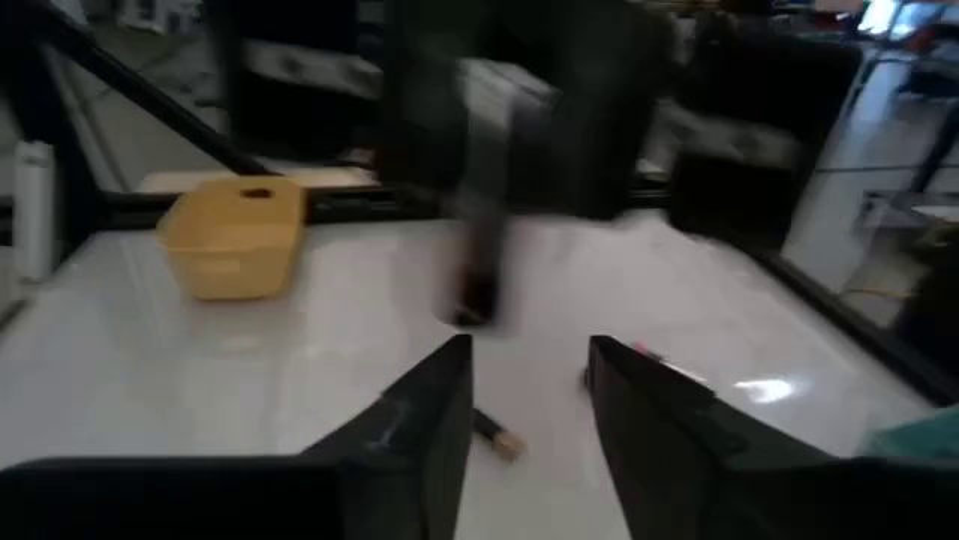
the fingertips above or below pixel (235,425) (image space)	above
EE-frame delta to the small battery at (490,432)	left 0.6 cm, then down 15.9 cm, then forward 17.2 cm
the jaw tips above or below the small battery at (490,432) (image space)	above
